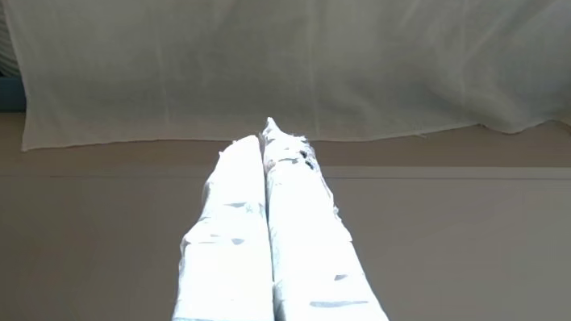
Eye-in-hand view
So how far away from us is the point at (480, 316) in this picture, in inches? 25.0in or so.
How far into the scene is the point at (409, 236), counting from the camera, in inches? Estimated at 21.1in.
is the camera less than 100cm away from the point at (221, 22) Yes.
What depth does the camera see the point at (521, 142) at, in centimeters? Its depth is about 51.1cm.
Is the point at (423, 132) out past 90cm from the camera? No.
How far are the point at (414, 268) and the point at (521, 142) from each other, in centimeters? Just about 16.6cm.
